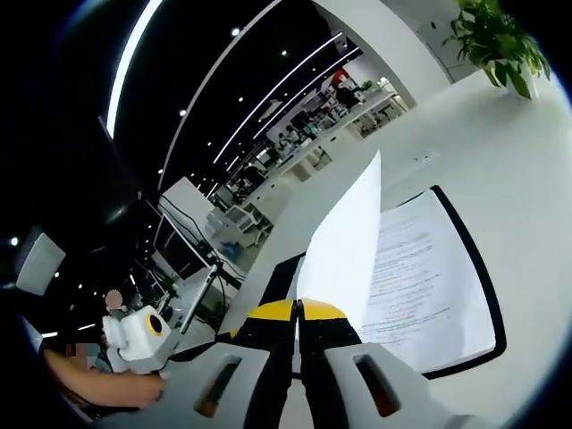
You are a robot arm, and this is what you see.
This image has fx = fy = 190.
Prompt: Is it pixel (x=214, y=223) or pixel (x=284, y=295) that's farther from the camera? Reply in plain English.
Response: Pixel (x=214, y=223) sits farther back.

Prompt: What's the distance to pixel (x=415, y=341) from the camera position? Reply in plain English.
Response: Approximately 0.14 metres.

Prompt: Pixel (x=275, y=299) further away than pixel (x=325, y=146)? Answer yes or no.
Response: no

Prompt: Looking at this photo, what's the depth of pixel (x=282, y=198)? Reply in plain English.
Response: The camera is 2.82 metres from pixel (x=282, y=198).

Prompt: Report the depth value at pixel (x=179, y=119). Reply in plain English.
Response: The depth is 2.49 metres.

